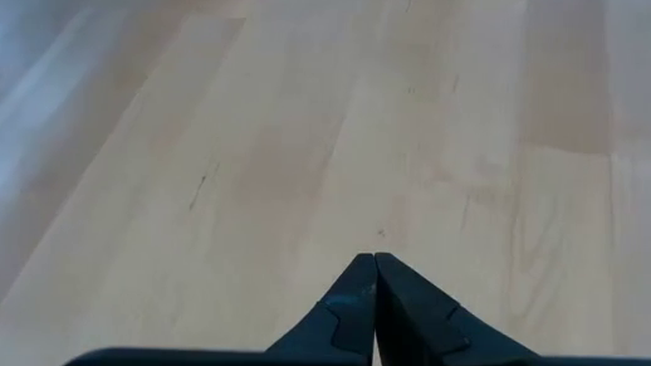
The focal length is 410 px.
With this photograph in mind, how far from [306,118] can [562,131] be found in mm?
141

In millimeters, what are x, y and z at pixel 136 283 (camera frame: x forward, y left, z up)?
(198, 93, -50)

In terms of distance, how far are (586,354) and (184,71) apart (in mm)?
271

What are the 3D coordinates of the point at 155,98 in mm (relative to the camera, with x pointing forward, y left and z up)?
(262, 109, 54)

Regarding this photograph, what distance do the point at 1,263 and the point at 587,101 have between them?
0.330m

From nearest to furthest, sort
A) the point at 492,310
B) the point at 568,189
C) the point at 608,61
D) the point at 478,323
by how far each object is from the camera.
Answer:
the point at 478,323 → the point at 492,310 → the point at 568,189 → the point at 608,61

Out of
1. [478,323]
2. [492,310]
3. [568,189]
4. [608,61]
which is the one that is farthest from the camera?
[608,61]

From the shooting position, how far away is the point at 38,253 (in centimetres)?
21.1

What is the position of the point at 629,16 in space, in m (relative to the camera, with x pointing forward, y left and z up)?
(0.259, -0.191, 0.105)

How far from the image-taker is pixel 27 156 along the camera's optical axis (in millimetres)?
247

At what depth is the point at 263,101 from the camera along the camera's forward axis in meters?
0.252

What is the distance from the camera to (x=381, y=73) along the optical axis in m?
0.254

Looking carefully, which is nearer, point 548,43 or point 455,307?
point 455,307

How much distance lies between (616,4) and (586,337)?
0.725ft

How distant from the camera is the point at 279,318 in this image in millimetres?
182

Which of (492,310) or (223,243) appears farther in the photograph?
(223,243)

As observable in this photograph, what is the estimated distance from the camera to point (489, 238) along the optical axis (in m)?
0.193

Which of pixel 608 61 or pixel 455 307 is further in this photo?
pixel 608 61

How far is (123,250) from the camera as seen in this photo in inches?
8.17

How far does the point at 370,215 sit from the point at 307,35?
0.141 m

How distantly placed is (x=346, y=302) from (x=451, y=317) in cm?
1.9

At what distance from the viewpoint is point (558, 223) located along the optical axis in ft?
0.633

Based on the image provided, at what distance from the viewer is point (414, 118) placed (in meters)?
0.234
